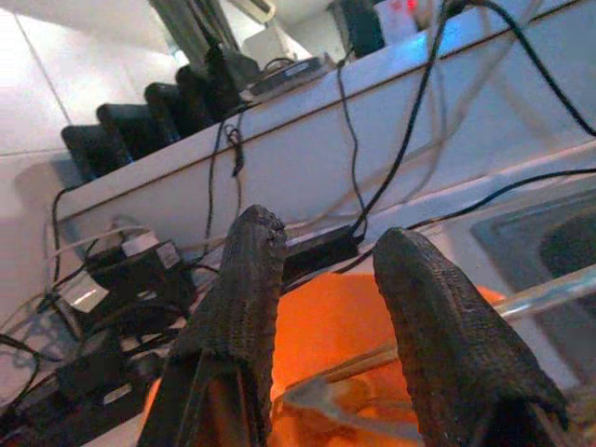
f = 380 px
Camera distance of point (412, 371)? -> approximately 7.8 centimeters
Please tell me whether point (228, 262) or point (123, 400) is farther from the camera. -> point (123, 400)
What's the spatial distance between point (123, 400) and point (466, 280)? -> approximately 37.9 centimeters
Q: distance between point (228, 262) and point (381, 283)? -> approximately 4.3 centimeters
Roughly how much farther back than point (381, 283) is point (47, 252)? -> approximately 53.6 centimeters
